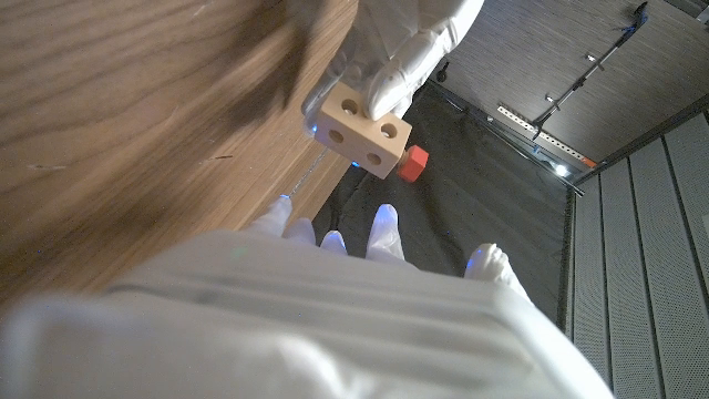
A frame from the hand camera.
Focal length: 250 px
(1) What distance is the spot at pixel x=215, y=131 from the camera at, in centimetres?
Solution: 19.9 cm
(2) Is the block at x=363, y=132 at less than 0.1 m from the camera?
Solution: no
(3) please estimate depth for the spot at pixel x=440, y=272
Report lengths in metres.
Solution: 0.735 m
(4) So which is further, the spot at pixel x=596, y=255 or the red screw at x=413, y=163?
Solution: the spot at pixel x=596, y=255
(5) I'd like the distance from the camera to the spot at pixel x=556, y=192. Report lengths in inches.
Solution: 40.1 in
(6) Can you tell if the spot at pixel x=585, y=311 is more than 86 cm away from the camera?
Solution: yes
